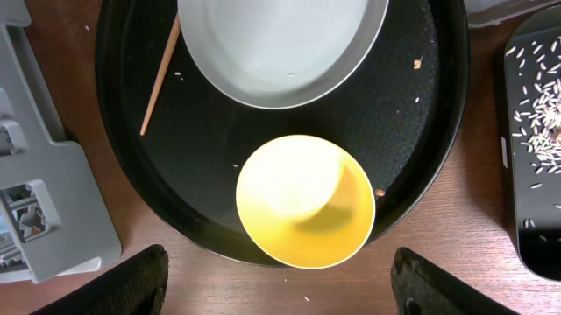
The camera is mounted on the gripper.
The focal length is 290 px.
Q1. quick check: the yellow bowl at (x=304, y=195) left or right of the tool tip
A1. Right.

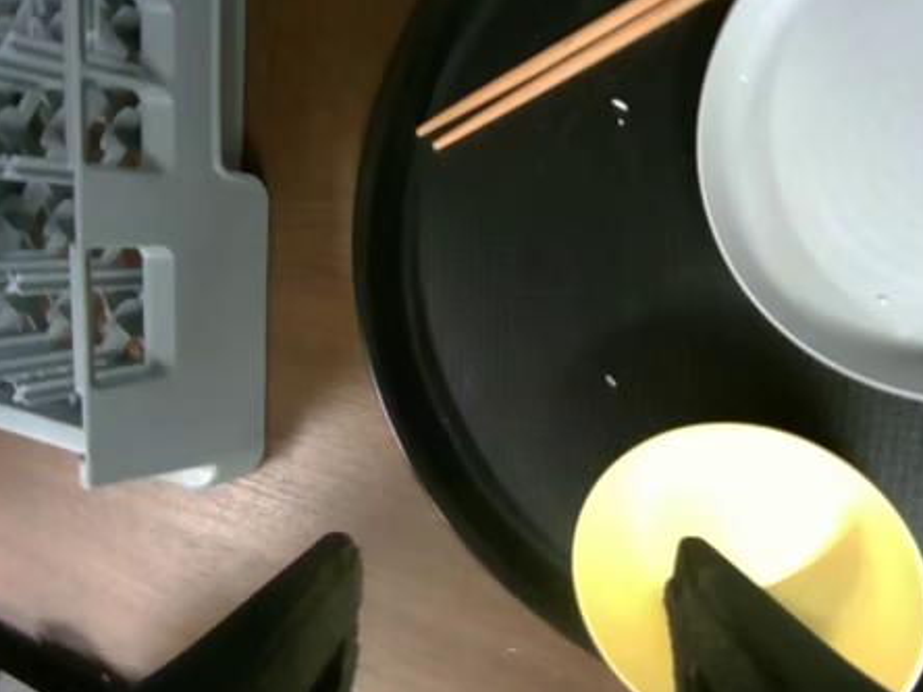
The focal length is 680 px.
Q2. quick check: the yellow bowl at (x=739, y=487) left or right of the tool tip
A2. Right.

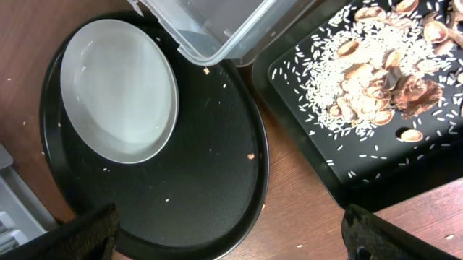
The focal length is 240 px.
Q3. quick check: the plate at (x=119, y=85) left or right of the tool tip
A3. Left.

